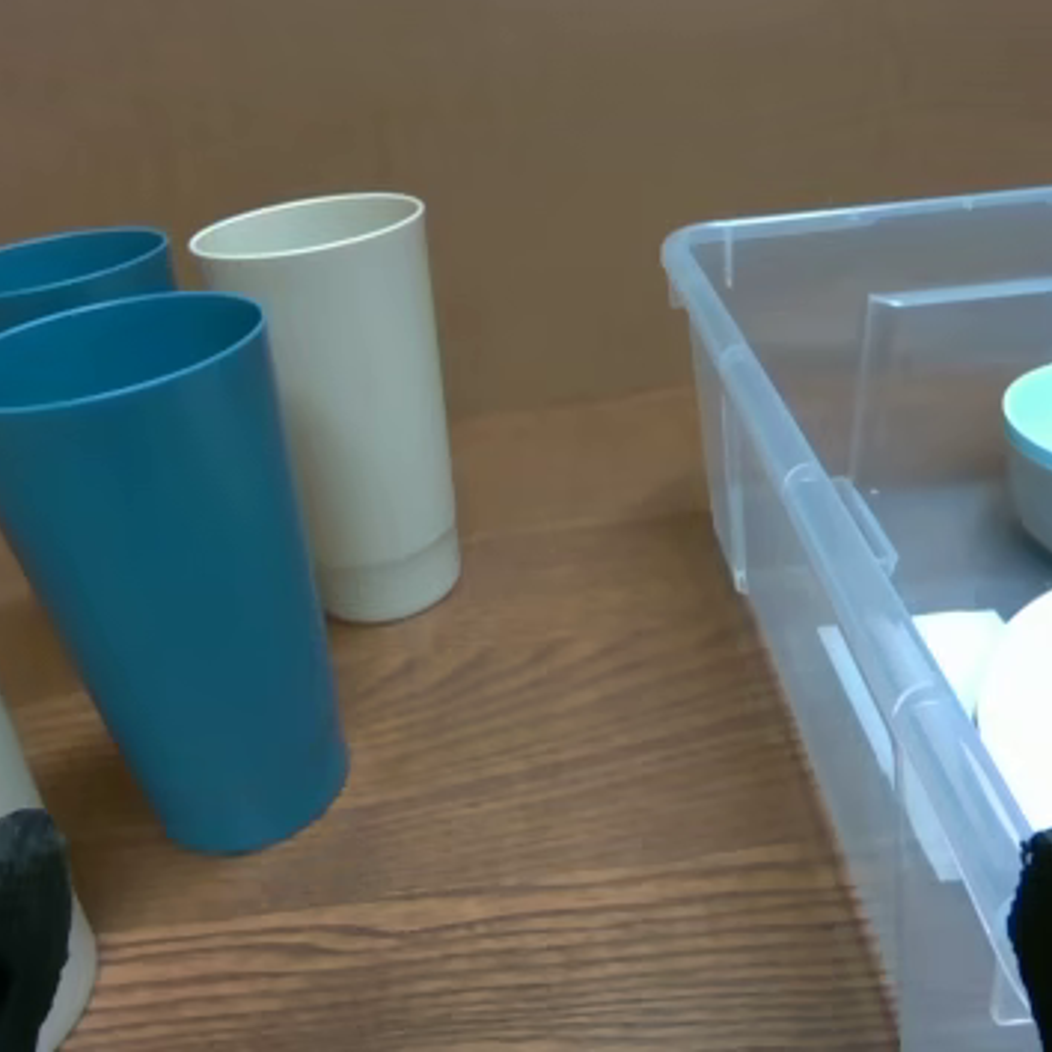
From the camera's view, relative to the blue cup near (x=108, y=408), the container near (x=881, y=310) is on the right.
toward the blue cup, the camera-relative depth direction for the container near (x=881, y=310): closer
